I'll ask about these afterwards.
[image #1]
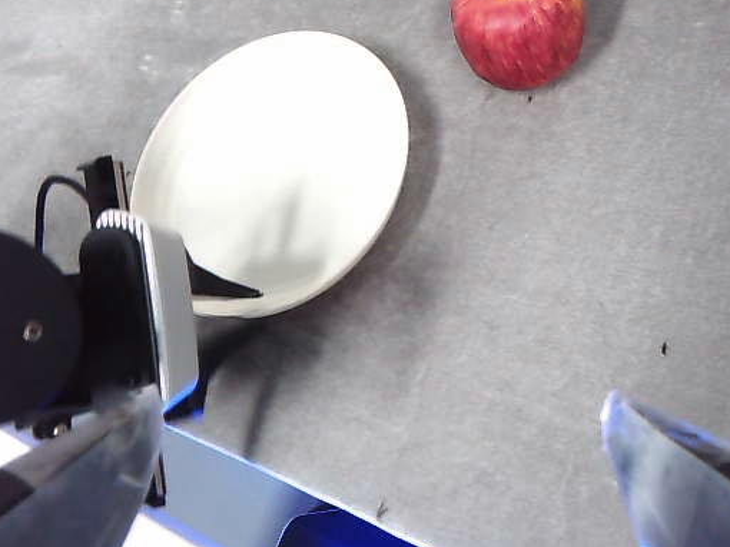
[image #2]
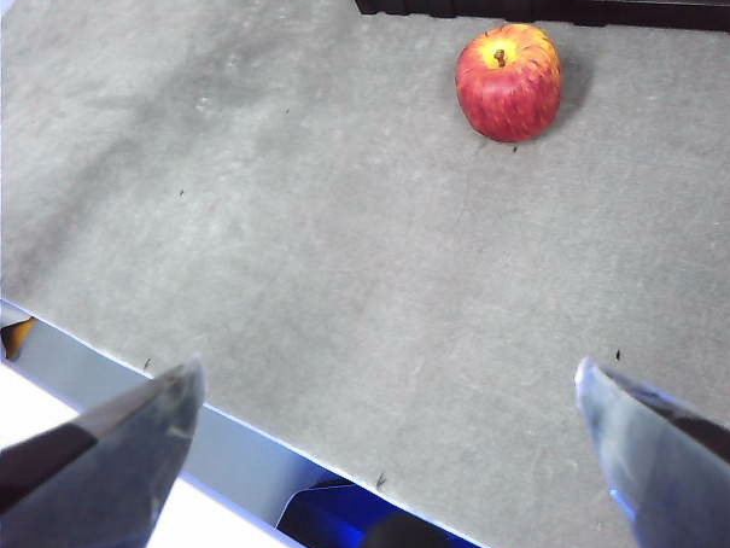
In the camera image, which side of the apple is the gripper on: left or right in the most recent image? left
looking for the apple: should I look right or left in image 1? right
